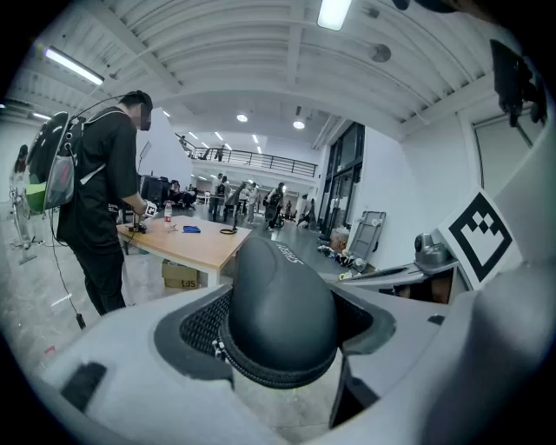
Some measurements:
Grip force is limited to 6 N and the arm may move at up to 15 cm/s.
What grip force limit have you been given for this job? The grip force limit is 6 N.
Does the camera see the spot at pixel <313, 251> at a greater distance than the spot at pixel <287, 339>? Write 1 for yes and 0 for no. 1
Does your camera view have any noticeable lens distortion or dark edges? Yes, the wide fisheye view curves straight lines and has dark corners.
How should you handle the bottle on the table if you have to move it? Grip gently and keep it upright.
farther from camera: the spot at pixel <174, 188> than the wooden table located at <203, 244>? Write 1 for yes and 0 for no. 1
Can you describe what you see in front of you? A person wearing a backpack stands at a wooden table in a large, bright indoor hall, with other people in the background and a smooth black rounded object up close.
